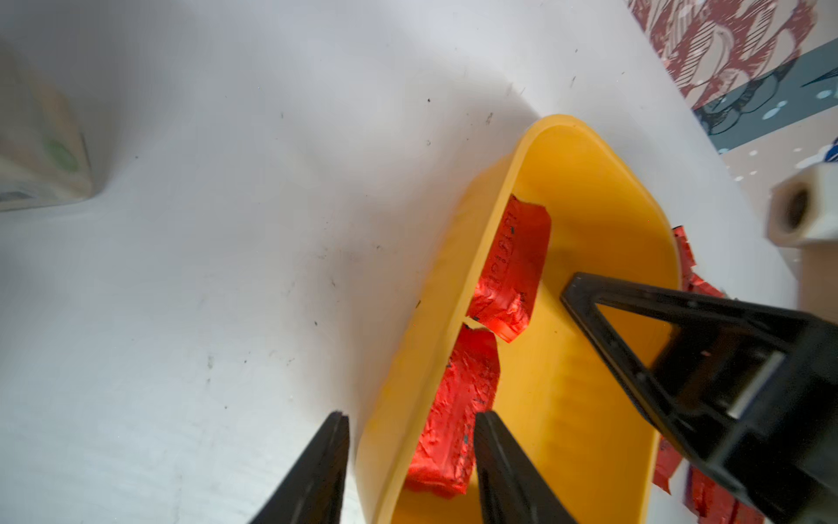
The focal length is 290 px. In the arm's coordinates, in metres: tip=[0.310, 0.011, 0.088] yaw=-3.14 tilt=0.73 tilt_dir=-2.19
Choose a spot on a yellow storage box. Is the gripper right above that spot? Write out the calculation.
Yellow storage box: at (565, 410)
Spot straight below the gripper: (349, 366)
Error right in the picture ≈ 0.158 m
Error up in the picture ≈ -0.043 m
Picture right, in the arm's axes = (cos(yaw), sin(yaw)) = (cos(-3.14), sin(-3.14)) = (-1.000, -0.002)
Picture up, in the arm's axes = (-sin(yaw), cos(yaw)) = (0.002, -1.000)
Move = error right × picture right + error up × picture up = 0.158 × (-1.000, -0.002) + (-0.043) × (0.002, -1.000) = (-0.158, 0.043) m
Goal = tip + move = (0.310, 0.011) + (-0.158, 0.043) = (0.152, 0.054) m
Distance to move = √((-0.158)² + 0.043²) = 0.164 m
Lined up (within 0.02 m)? 0.164 ≥ 0.02, so no
